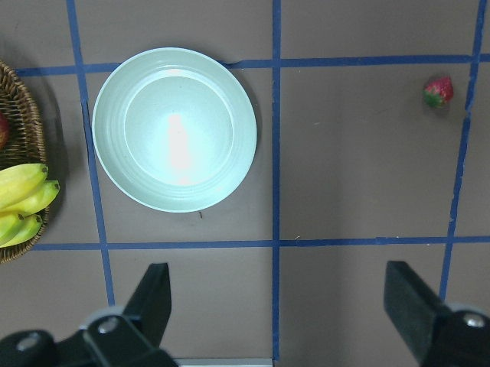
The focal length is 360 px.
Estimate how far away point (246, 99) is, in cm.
42.0
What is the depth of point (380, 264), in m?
0.500
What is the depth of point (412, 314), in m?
0.119
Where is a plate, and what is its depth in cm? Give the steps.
Location: (174, 126)
Edge pixels: (174, 48), (174, 212)
Size in pixels = 212 − 48 = 164 px
Physical size ≈ 19.6 cm
Distance from the camera = focal length × physical size ÷ size in pixels = 360 × 19.6 ÷ 164 = 43.0 cm
